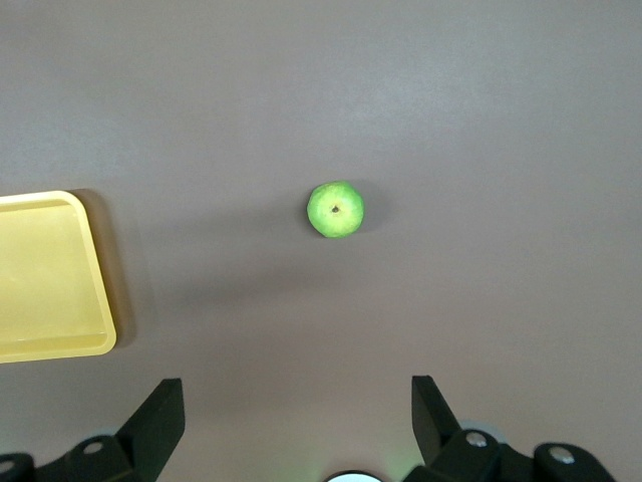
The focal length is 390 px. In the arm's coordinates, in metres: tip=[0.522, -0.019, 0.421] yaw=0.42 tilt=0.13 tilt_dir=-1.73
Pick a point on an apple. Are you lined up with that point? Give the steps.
Apple: pixel (336, 210)
Spot straight below the gripper: (331, 227)
Offset right in the picture ≈ 0.007 m
Offset up in the picture ≈ 0.023 m
Picture right, in the arm's axes = (cos(yaw), sin(yaw)) = (cos(0.42), sin(0.42)) = (0.913, 0.408)
Picture up, in the arm's axes = (-sin(yaw), cos(yaw)) = (-0.408, 0.913)
Move = offset right × picture right + offset up × picture up = 0.007 × (0.913, 0.408) + 0.023 × (-0.408, 0.913) = (-0.003, 0.024) m
New position = tip + move = (0.522, -0.019) + (-0.003, 0.024) = (0.519, 0.005) m
Length of the move = √((-0.003)² + 0.024²) = 0.024 m
Lined up (within 0.02 m)? 0.024 ≥ 0.02, so no
